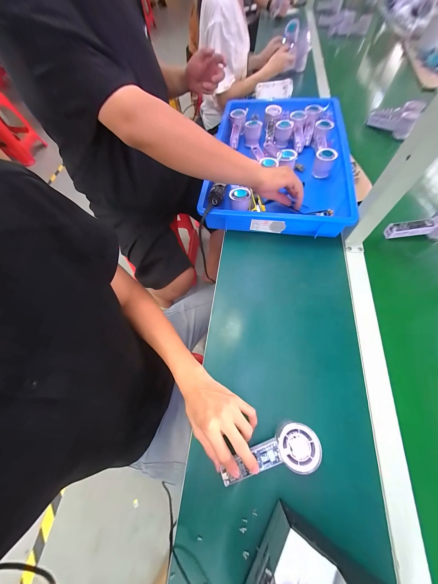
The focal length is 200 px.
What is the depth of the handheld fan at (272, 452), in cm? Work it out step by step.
Opposite edges: (220, 469), (322, 454)
Real span ≈ 15.0 cm
Span in pixels = √((322 − 220)² + (469 − 454)²) = 103 px
Distance from the camera = focal length × real span ÷ span in pixels = 200 × 15.0 ÷ 103 = 29.1 cm
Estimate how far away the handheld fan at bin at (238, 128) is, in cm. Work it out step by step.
Opposite edges: (240, 108), (234, 149)
Real span ≈ 14.6 cm
Span in pixels = √((240 − 234)² + (149 − 108)²) = 41 px
Distance from the camera = focal length × real span ÷ span in pixels = 200 × 14.6 ÷ 41 = 71.2 cm
